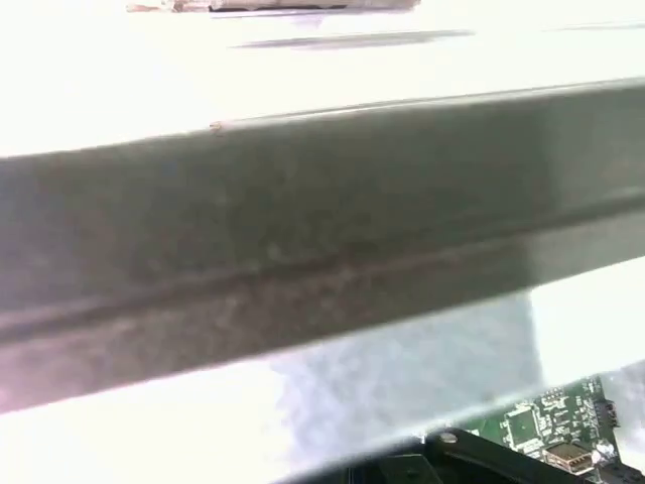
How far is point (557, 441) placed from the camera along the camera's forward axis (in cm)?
19.5

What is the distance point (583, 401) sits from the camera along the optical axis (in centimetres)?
20.1

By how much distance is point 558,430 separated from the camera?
0.20 meters

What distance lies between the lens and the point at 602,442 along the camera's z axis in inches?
7.86

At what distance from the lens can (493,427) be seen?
18.8cm
